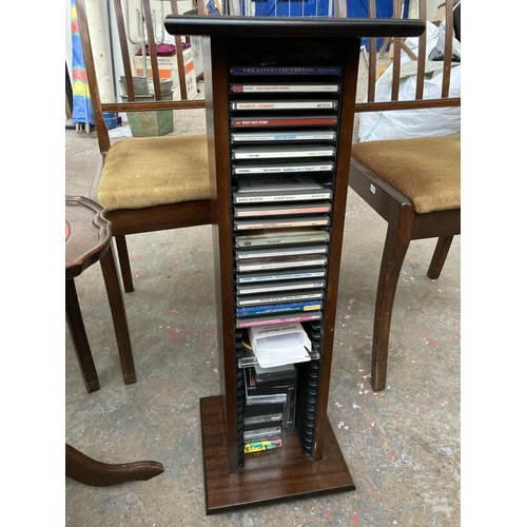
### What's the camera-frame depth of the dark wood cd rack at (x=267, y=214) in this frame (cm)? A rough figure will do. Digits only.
106

